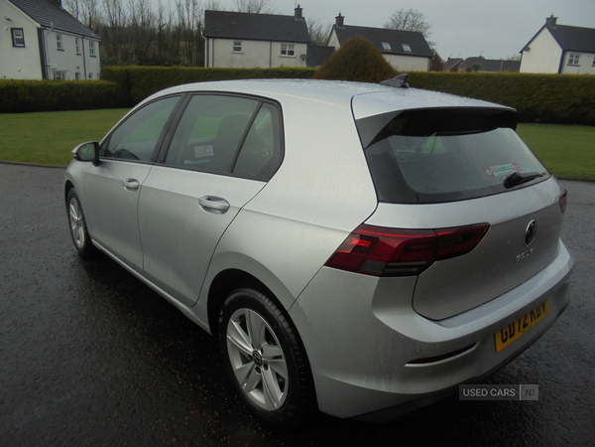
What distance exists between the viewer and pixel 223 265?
2.35 meters

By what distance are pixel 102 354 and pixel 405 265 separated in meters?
2.19

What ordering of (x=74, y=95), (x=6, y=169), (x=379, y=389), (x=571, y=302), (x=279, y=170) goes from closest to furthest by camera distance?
(x=379, y=389) < (x=279, y=170) < (x=571, y=302) < (x=6, y=169) < (x=74, y=95)

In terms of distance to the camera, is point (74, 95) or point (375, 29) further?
point (375, 29)

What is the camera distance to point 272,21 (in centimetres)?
5338

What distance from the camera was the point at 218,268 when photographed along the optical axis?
2396mm

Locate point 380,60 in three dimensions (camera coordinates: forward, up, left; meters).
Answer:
(17.66, 6.37, -3.23)

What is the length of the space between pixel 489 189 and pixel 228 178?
1330 millimetres

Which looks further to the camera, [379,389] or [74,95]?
[74,95]

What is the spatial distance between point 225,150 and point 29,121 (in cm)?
2229

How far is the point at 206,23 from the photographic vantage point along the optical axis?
169 ft

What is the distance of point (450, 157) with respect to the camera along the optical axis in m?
2.10

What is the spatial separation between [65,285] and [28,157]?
28.6 ft

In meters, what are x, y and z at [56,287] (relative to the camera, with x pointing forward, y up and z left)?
(3.97, -0.56, 2.12)

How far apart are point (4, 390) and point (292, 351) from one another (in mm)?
1782

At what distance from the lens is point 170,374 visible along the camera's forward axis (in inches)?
109

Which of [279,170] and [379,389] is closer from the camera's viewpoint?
[379,389]

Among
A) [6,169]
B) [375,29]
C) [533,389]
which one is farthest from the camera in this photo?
[375,29]

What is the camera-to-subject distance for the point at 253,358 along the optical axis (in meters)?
2.34

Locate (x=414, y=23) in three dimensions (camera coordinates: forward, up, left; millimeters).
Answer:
(73875, 32650, -19039)

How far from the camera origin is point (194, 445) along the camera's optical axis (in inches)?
87.4

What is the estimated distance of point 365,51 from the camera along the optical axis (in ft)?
58.0

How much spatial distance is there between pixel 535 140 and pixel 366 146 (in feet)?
58.3
